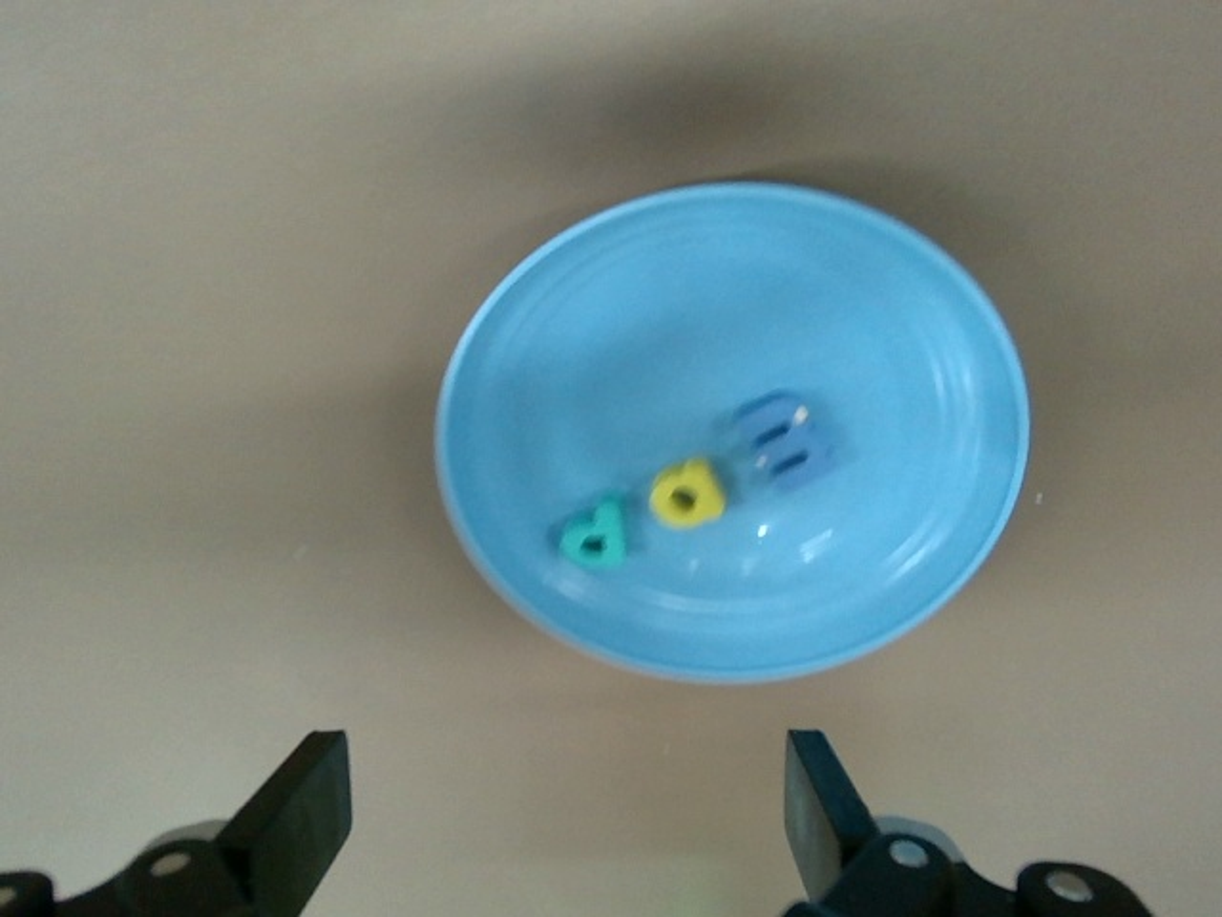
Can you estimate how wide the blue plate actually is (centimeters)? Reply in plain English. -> I'd estimate 19.2 centimetres.
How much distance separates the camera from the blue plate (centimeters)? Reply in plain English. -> 24.7 centimetres or so.
